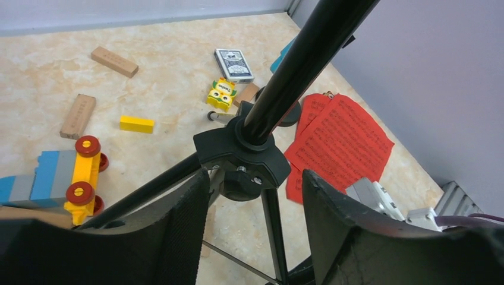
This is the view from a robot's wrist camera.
Suppose an object were set at the exact midpoint of the yellow brick near (132, 124) and the owl block near (221, 96). Would it show up left of the yellow brick near (132, 124) in the image?
Answer:
No.
As a shutter curtain closes across the frame starting from the right, which is hidden last, the yellow brick near (132, 124) or the owl block near (221, 96)?
Answer:
The yellow brick.
Which side edge of the image, left or right, would the wooden block near (104, 56) reach first if pushed sideways along the shortest route out?
Answer:
Left.
